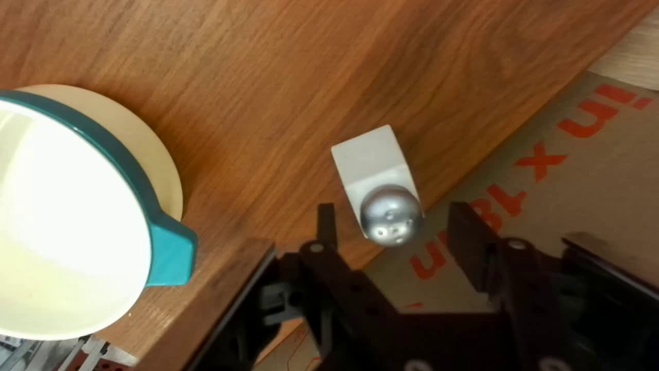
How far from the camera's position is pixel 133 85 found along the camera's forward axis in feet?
0.686

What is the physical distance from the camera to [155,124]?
21.8 cm

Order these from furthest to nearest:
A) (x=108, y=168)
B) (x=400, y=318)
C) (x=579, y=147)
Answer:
(x=579, y=147)
(x=108, y=168)
(x=400, y=318)

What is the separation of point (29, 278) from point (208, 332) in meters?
0.198

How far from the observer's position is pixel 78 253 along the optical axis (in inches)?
9.40

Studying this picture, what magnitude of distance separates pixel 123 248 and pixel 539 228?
239 mm

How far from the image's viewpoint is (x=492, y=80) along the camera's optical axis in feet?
0.688

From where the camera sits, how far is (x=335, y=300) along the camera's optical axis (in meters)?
0.092

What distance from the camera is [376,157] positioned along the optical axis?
0.187 metres

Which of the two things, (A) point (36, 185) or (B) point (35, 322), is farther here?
(A) point (36, 185)

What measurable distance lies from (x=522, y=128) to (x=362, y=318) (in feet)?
0.619

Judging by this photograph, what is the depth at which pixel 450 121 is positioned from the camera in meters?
0.219

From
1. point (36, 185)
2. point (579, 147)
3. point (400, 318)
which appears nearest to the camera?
point (400, 318)

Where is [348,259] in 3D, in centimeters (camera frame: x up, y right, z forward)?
(-5.0, 1.2, 25.8)

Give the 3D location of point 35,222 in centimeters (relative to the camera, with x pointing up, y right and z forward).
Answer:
(-2.2, -18.3, 23.4)

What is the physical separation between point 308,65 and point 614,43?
166 mm

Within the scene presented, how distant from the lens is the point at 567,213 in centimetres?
17.8

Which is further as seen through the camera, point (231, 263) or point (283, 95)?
point (283, 95)

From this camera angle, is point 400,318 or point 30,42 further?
point 30,42

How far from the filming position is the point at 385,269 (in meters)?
0.252

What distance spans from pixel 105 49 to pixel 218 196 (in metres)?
0.099

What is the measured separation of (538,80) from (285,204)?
16.3cm

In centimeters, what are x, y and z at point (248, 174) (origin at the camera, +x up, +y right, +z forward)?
(0.8, -5.0, 23.1)
